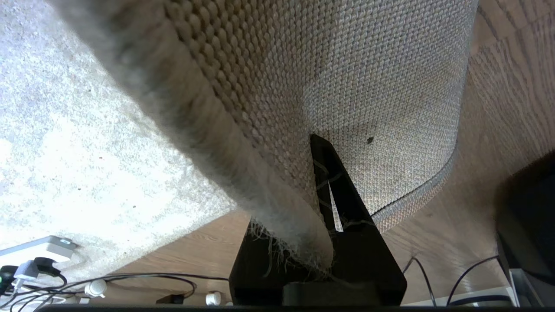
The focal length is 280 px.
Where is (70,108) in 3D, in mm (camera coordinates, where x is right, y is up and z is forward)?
(-215, 54, 289)

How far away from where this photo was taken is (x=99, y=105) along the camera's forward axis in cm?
28.9

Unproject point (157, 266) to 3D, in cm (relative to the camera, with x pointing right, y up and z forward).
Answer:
(-30.1, -26.3, 69.8)

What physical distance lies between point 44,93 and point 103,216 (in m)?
0.27

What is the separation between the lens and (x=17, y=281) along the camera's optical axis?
1.736 ft

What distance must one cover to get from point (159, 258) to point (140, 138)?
43.4 centimetres

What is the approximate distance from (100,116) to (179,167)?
0.375 feet

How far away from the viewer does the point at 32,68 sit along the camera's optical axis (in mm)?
252

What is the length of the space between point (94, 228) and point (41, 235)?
0.10 metres

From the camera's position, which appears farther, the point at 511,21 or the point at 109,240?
the point at 109,240

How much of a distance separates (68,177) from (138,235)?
20.4cm

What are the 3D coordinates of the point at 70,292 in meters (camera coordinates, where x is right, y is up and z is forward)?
(-0.564, -0.358, 0.760)

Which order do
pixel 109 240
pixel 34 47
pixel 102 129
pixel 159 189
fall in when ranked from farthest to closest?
1. pixel 109 240
2. pixel 159 189
3. pixel 102 129
4. pixel 34 47

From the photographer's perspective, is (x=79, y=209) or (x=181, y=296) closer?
(x=79, y=209)

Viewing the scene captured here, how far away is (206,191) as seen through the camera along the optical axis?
0.44 metres

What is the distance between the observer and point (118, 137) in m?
0.33

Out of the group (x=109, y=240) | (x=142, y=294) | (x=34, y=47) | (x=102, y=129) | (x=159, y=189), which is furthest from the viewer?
(x=142, y=294)

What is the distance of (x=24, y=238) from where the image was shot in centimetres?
52.1

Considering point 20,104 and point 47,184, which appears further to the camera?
point 47,184

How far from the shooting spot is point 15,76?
25.7 centimetres

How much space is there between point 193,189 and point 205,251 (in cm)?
26.7

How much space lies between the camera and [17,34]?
0.23 meters

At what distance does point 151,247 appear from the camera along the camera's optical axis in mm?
599
